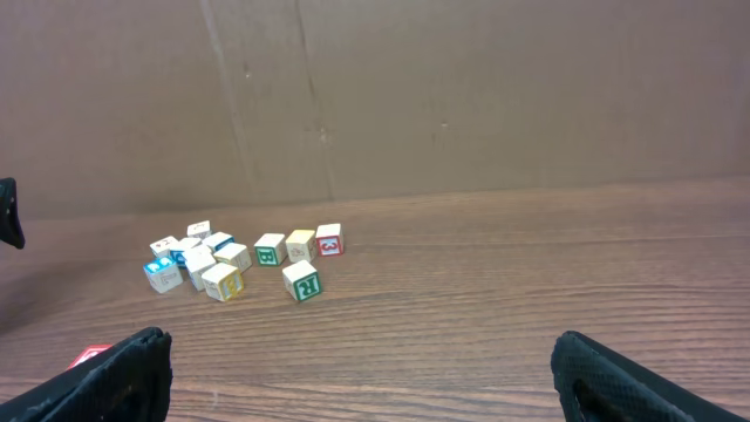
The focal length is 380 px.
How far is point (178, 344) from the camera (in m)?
0.37
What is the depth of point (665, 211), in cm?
48.6
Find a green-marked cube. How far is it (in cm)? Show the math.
Location: (270, 246)
Edges: (270, 233), (270, 265)
Apparent size = 265 - 233 = 32 px
True size ≈ 4.0 cm
Depth = focal length · true size / apparent size = 380 · 4.0 / 32 = 47.5 cm
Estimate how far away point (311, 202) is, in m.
0.66
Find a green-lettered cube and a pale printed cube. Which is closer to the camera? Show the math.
Green-lettered cube: at (302, 285), depth ≈ 40.7 cm
Pale printed cube: at (162, 271), depth ≈ 45.4 cm
Comparison: 40.7 < 45.4
Closer: green-lettered cube
